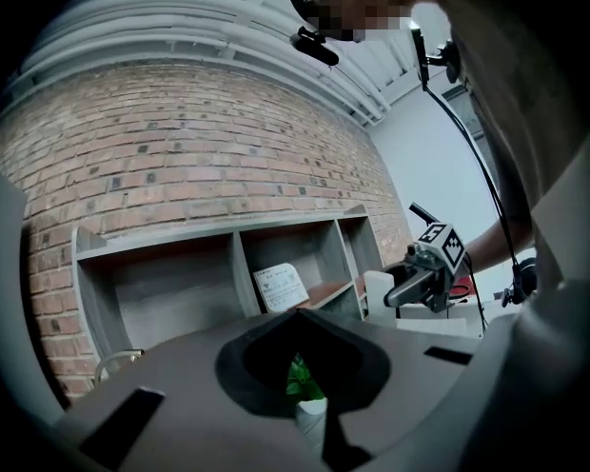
**What distance is there between the point at (312,135) and the point at (272,270) (inches)?**
Best guess: 34.2 in.

**What is the distance between the point at (295,264) and the point at (370,303), measured point to point (inches)?**
I'd say 11.6 in.

**Which is nearer in depth, the point at (312,135) or the point at (272,270)?**
The closer one is the point at (272,270).

**Could you estimate how far the point at (295,264) is from the camera (inches)?**
Close to 19.1 in.

**How far is the point at (356,128) beyond the point at (265,147) as seen from the camera (inches)?**
It's 35.6 in deeper.

**Figure out whether the point at (370,303) or the point at (336,334) is nearer the camera.**
The point at (336,334) is in front.

